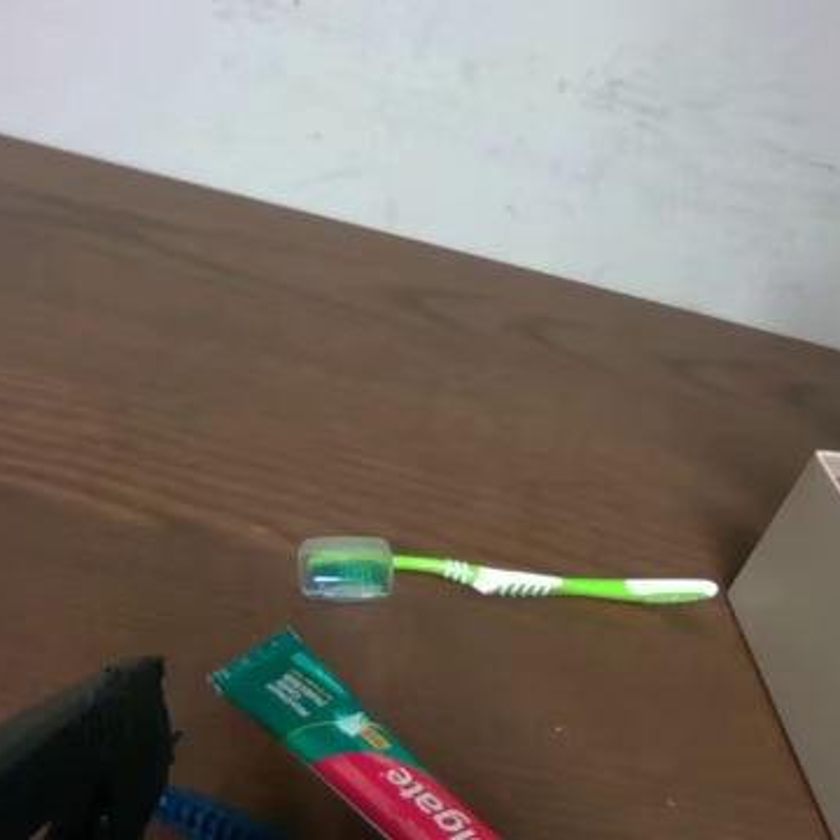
Input: Judging by the camera view, is the green toothbrush @ x=348, y=563 farther away than 31 cm from the gripper's fingertips, straight-line? (Y/N)
Output: N
Input: To line up with the red-green toothpaste tube @ x=274, y=680, does the gripper go right or left?
Output: Left
